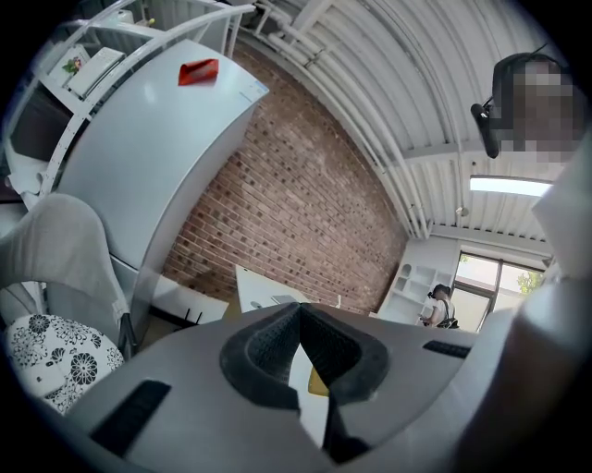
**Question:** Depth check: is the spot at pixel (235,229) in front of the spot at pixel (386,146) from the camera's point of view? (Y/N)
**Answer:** Y.

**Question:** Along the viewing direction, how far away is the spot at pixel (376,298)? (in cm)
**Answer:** Around 236.3 cm.

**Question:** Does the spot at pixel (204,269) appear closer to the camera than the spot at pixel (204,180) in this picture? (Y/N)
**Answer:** N.

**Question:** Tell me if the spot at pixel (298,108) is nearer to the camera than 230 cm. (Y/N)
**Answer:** Y.

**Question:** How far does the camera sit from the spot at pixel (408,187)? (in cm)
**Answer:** Around 176.3 cm.

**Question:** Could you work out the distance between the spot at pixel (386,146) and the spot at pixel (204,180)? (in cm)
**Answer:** Around 222.1 cm.

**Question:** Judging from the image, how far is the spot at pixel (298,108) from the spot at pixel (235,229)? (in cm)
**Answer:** Around 130.8 cm.

